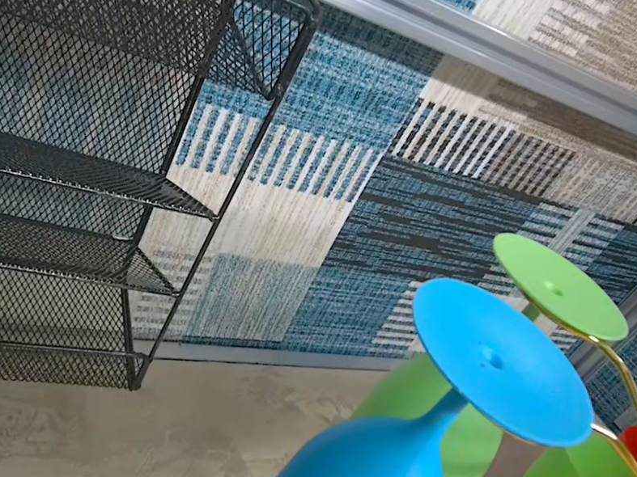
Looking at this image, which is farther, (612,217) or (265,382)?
(612,217)

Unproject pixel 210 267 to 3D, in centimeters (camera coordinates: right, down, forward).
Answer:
(-11.9, 2.8, 56.4)

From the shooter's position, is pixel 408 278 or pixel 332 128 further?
pixel 408 278

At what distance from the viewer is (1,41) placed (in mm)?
359

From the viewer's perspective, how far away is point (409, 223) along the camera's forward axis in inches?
25.63

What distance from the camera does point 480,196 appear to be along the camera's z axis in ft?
2.20

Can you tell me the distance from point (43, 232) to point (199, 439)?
0.23m

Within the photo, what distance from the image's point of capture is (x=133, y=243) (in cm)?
46.3

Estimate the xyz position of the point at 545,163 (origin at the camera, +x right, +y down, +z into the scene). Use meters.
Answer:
(0.251, -0.081, 0.678)

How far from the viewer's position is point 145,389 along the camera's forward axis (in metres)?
0.51

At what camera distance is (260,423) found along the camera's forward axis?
552 millimetres

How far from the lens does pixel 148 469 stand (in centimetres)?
45.1

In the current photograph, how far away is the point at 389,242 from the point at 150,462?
13.75 inches

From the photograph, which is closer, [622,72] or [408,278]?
[622,72]

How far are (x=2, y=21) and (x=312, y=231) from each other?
1.153 ft

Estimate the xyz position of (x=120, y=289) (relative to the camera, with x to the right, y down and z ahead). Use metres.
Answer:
(-0.183, 0.043, 0.471)

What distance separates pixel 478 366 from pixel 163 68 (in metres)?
0.32

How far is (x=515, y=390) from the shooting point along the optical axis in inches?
8.45

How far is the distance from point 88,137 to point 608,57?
0.52m

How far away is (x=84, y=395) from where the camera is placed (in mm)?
471

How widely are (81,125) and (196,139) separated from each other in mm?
100

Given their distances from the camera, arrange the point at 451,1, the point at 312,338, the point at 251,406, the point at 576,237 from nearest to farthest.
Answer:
the point at 451,1 → the point at 251,406 → the point at 312,338 → the point at 576,237

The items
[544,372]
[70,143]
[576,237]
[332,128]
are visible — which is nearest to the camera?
[544,372]
